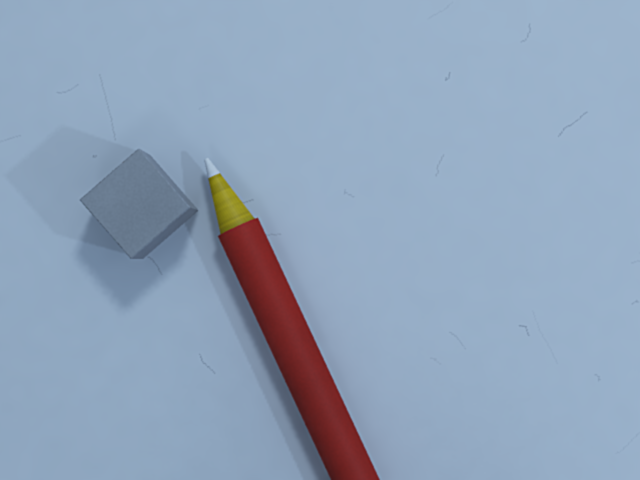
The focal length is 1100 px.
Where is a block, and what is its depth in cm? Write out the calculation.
Position in the image: (139, 205)
Opposite edges: (111, 173), (167, 237)
Size in pixels = sqrt((167 - 111)**2 + (237 - 173)**2) = 85 px
Actual size ~ 2.6 cm
Distance = focal length * actual size / size in pixels = 1100 * 2.6 / 85 = 33.6 cm
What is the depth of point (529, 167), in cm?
34.9
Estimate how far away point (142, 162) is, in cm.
32.5
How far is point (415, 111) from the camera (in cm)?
34.9
